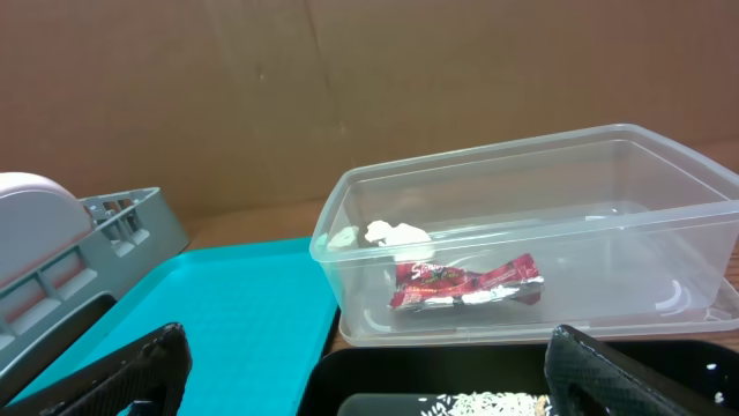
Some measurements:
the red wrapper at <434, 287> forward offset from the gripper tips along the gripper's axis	192 millimeters
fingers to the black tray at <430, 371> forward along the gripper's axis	126 millimeters
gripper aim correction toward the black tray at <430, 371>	right: 46 millimeters, down: 151 millimeters
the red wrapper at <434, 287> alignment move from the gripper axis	right: 57 millimeters, down: 125 millimeters
